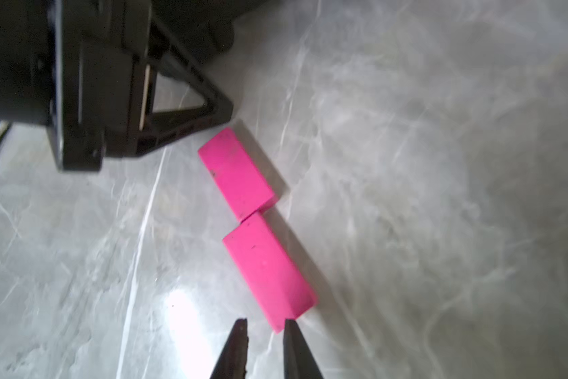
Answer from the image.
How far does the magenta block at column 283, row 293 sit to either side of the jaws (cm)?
1 right

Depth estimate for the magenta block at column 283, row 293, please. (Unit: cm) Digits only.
13

